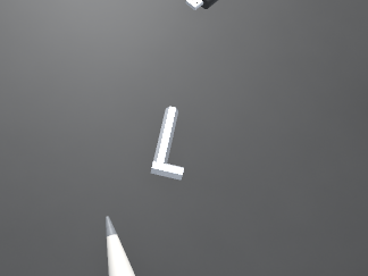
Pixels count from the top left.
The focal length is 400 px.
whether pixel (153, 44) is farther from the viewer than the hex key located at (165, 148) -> yep
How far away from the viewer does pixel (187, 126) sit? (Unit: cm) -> 21.8 cm
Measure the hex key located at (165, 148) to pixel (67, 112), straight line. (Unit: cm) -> 5.6 cm
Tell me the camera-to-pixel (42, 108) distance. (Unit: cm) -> 21.0 cm
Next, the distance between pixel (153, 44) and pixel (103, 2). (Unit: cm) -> 4.2 cm
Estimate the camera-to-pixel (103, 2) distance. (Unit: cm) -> 24.5 cm
